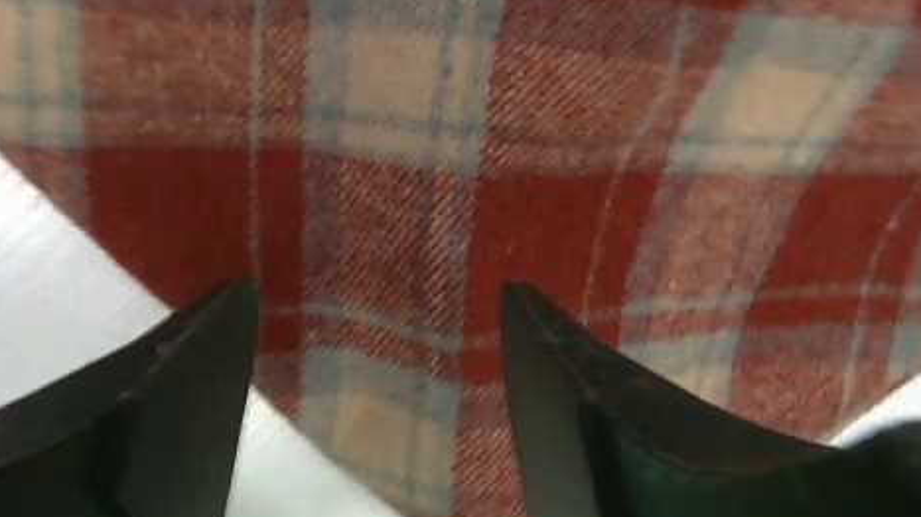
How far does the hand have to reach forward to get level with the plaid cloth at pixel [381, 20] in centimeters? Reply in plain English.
Looks like 5.5 centimetres.
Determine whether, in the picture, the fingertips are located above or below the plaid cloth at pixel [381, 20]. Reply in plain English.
The fingertips appear below the plaid cloth at pixel [381, 20] in the picture.
